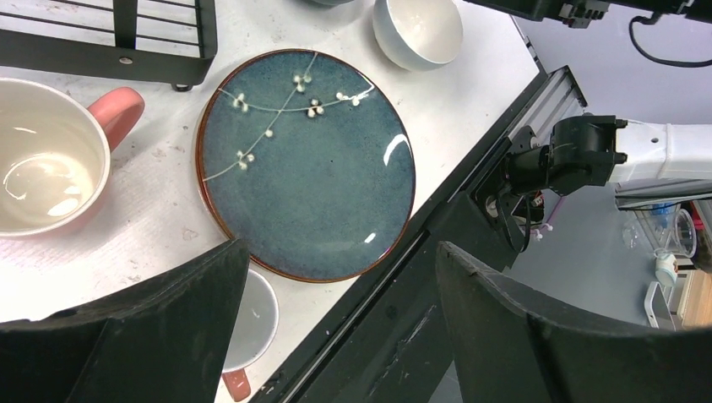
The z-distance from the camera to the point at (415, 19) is 18 in.
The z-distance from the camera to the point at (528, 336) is 3 in.
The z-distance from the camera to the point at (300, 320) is 14 in.
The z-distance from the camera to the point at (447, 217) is 19 in.
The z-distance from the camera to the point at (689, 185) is 31 in.
